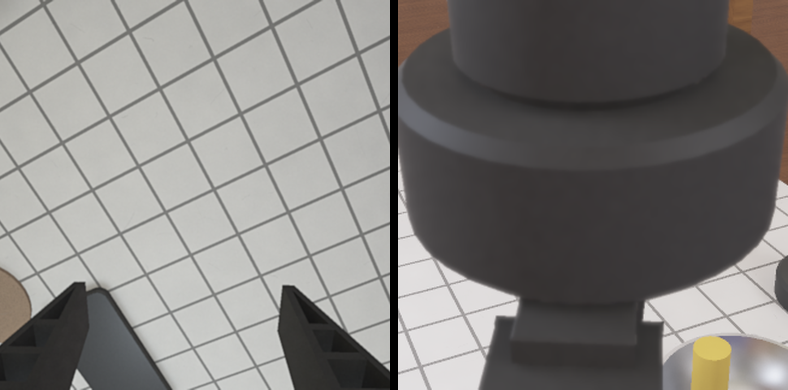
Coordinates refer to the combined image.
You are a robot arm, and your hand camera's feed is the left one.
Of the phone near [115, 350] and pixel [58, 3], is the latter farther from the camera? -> no
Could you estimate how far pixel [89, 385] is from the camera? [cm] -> I'd say 40.8 cm.
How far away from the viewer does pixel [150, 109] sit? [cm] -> Roughly 31.5 cm.
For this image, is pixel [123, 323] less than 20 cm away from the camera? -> no
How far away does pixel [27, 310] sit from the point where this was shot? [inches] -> Its depth is about 15.1 in.
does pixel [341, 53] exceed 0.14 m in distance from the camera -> yes
